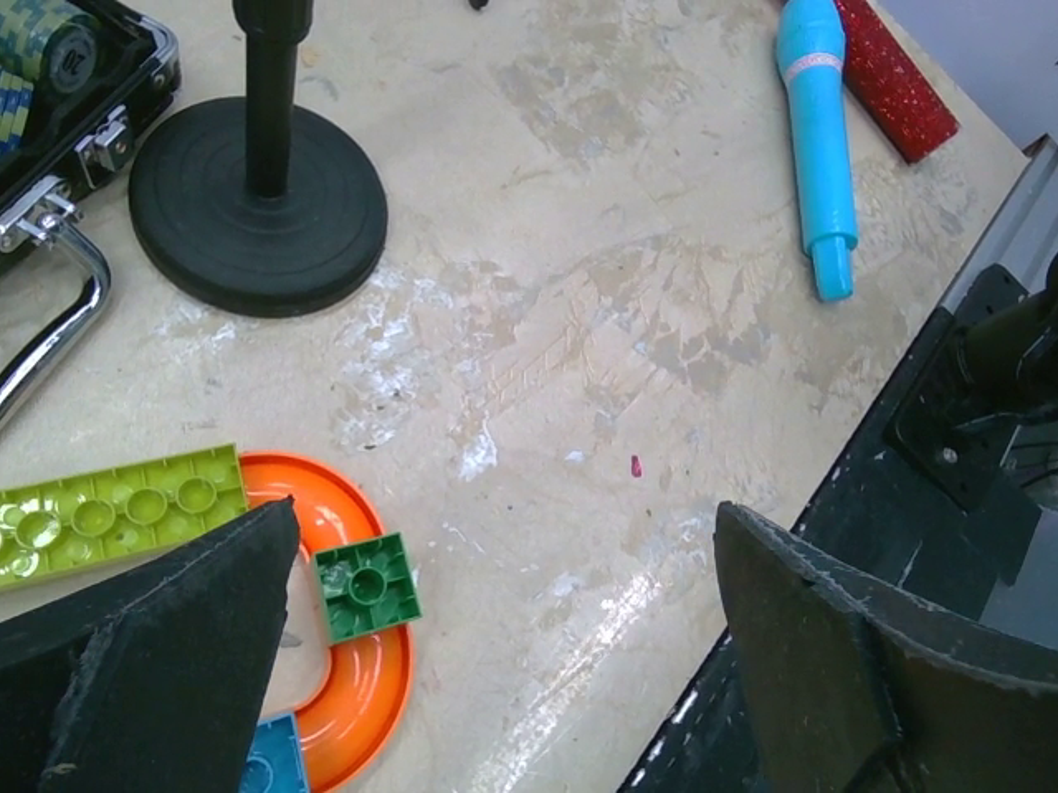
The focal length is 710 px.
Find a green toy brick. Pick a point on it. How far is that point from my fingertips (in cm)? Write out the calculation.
Where the fingertips would meet: pixel (504, 519), depth ~ 14.8 cm
Green toy brick: pixel (23, 536), depth ~ 23.1 cm
Forward = object depth - fingertip depth = 23.1 - 14.8 = 8.3 cm
Right of the fingertips ~ -16.3 cm
Down from the fingertips ~ 2.0 cm
Total distance = sqrt(forward**2 + right**2 + down**2) = sqrt(8.3**2 + (-16.3)**2 + 2.0**2) = 18.4 cm
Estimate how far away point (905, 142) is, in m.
0.516
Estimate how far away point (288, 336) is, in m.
0.310
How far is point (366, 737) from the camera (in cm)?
25.4
